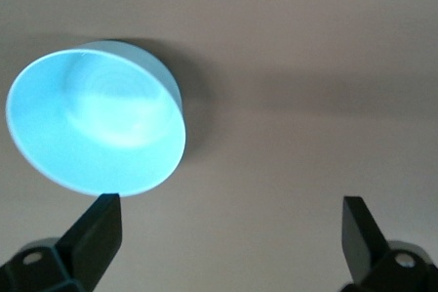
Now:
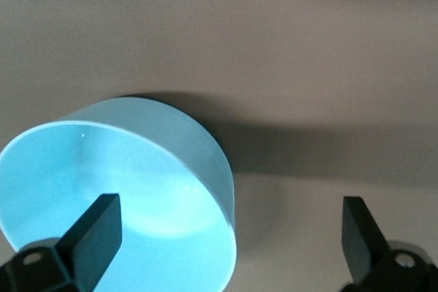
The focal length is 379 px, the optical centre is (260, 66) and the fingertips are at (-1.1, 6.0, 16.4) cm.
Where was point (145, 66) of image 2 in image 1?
[126, 18]
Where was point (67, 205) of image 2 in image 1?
[52, 125]
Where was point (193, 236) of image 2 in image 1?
[147, 147]
